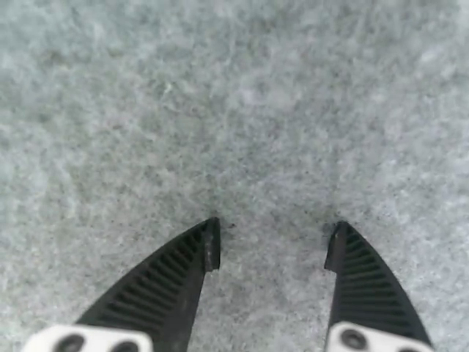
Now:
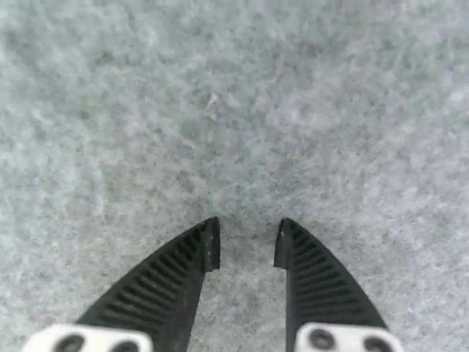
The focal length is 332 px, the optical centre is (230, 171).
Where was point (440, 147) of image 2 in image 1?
[417, 114]
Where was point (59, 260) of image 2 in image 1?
[41, 265]
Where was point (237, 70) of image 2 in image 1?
[190, 56]
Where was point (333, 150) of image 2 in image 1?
[301, 129]
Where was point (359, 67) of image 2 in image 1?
[317, 37]
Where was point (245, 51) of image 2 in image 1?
[194, 35]
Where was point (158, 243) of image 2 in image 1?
[136, 240]
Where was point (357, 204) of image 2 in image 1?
[334, 182]
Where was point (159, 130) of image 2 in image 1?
[119, 126]
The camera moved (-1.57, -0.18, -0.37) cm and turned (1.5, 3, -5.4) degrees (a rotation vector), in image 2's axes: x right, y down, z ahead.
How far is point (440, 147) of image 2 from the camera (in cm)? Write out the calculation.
Same point in image 1: (417, 114)
Lens distortion: small
Without the rotation = (417, 114) rotated by (-1.5, -3, 5.4) degrees = (398, 141)
Disparity in x = 398 - 440 = -42 px
Pixels from centre = 398 - 230 = 168 px
Depth = (focal length * move right - pixels from centre * move ahead) / disparity = (332 * (-1.57) - 168 * (-0.37)) / (-42) = (-521.24 - (-62.16)) / (-42) = -459.08 / (-42) = 10.9 cm
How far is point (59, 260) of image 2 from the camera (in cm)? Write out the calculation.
Same point in image 1: (41, 265)
Lens distortion: small
Without the rotation = (41, 265) rotated by (-1.5, -3, 5.4) degrees = (7, 258)
Disparity in x = 7 - 59 = -52 px
Pixels from centre = 7 - 230 = -223 px
Depth = (focal length * move right - pixels from centre * move ahead) / disparity = (332 * (-1.57) - (-223) * (-0.37)) / (-52) = (-521.24 - 82.51) / (-52) = -603.75 / (-52) = 11.6 cm
